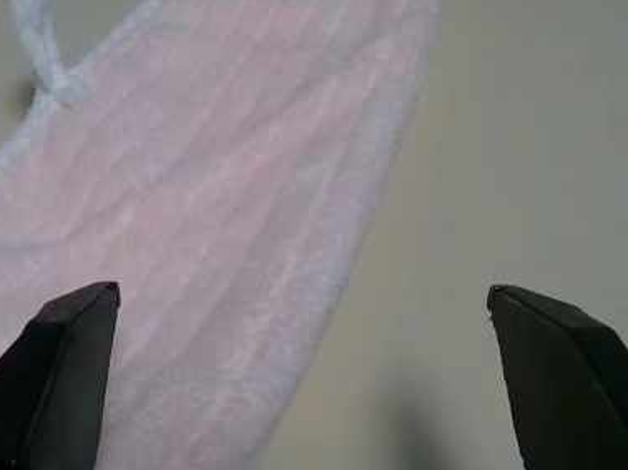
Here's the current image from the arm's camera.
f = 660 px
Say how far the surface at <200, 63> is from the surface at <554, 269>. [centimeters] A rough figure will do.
About 15 centimeters.
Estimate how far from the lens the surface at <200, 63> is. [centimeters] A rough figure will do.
About 25 centimeters.
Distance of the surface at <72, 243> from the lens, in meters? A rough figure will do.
About 0.19 meters.
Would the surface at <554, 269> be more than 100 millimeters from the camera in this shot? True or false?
True.
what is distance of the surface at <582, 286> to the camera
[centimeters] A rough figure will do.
About 20 centimeters.
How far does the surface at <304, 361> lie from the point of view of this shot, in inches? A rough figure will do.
About 7 inches.
